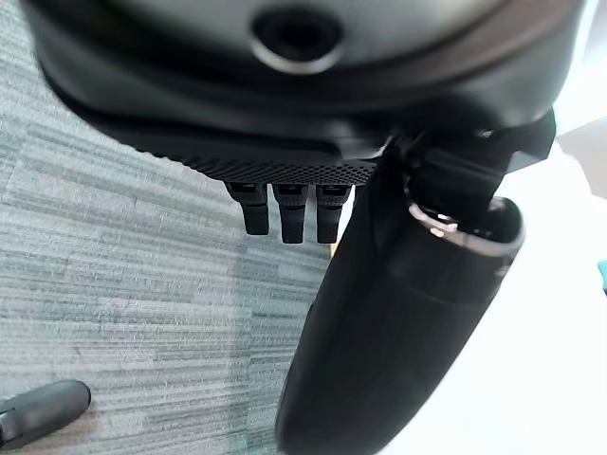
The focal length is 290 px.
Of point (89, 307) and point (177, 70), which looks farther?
point (89, 307)

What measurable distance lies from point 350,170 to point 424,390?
0.196 ft

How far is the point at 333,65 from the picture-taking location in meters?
0.04

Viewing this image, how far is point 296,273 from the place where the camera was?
2.745 feet

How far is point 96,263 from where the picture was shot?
0.54 m

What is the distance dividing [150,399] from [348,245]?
2.087 ft

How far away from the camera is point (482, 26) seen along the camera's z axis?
0.04 metres

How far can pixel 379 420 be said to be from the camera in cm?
7.5

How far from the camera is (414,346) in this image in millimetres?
65

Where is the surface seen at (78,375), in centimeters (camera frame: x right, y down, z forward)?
(-40.0, 23.0, 47.9)

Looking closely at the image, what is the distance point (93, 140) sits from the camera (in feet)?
1.93

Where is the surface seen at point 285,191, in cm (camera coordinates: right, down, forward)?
(-1.5, -2.3, 13.8)

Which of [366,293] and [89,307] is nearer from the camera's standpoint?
[366,293]

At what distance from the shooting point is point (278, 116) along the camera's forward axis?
0.05 m

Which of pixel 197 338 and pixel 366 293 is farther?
pixel 197 338

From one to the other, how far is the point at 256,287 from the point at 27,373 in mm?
428

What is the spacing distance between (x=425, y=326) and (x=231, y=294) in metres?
0.67

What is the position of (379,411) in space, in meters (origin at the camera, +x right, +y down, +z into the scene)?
(0.016, 0.044, 0.074)

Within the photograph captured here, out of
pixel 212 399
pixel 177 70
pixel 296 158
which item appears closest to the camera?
pixel 177 70

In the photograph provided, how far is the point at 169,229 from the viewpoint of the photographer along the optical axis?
0.63m

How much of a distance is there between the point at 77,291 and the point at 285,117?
2.065 feet

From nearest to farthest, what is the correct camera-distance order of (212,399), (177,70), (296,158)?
(177,70)
(296,158)
(212,399)

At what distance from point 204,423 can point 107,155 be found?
22.89 inches
